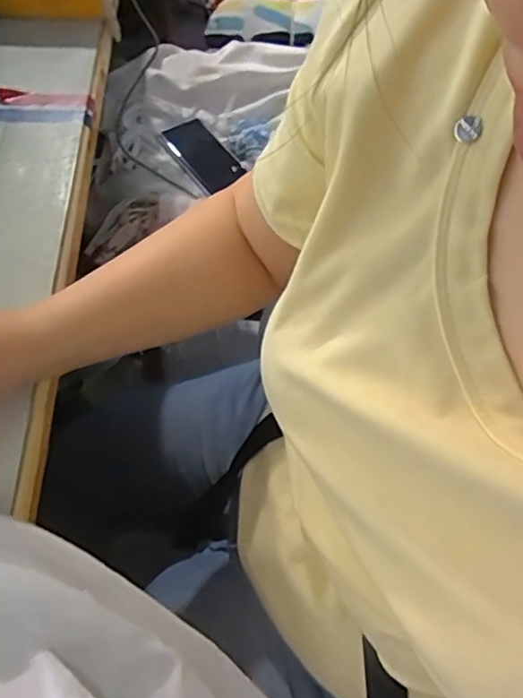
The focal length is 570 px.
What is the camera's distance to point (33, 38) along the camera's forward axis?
1.905ft

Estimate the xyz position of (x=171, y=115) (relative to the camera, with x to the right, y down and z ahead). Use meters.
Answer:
(-0.143, -0.374, 0.883)

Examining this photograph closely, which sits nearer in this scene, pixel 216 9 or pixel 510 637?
pixel 510 637

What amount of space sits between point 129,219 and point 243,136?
24.3 cm

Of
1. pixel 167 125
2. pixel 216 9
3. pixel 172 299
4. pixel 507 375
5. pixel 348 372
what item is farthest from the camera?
pixel 216 9

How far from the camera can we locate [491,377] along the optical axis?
0.744ft

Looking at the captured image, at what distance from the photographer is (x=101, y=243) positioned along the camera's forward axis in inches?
30.48

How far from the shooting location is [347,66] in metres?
0.234

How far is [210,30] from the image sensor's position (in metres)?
1.261

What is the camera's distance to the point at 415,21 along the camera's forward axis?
21.2 cm

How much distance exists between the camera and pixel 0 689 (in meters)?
0.274

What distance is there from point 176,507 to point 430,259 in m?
0.645

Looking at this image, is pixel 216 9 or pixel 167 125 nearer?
pixel 167 125

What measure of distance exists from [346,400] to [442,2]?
0.162 meters

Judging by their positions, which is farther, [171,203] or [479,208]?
[171,203]

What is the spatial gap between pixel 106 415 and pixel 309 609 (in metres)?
0.412

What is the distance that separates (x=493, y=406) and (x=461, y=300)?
1.70 inches

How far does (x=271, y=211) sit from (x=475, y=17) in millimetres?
154

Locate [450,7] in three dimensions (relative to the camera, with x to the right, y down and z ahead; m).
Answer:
(0.071, -0.128, 0.208)

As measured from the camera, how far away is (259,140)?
877mm

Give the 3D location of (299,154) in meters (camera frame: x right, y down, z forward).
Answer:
(0.021, -0.106, 0.303)

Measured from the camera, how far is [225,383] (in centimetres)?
60.7

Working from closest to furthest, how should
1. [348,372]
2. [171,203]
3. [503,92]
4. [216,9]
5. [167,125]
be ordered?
1. [503,92]
2. [348,372]
3. [171,203]
4. [167,125]
5. [216,9]
